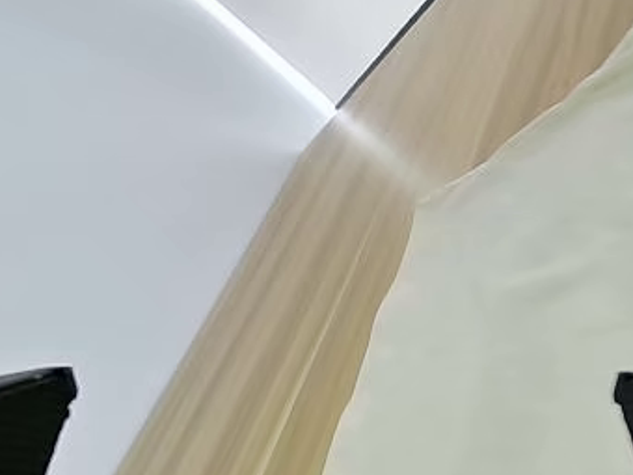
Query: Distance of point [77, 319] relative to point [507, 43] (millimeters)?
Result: Approximately 540 millimeters
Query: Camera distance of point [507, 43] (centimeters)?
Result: Approximately 44.3 centimeters
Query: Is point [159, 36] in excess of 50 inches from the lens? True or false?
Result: False
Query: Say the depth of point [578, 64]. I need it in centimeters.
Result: Approximately 32.6 centimeters
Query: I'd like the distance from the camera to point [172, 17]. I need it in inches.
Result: Approximately 35.1 inches
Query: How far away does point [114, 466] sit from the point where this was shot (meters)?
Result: Approximately 0.629 meters
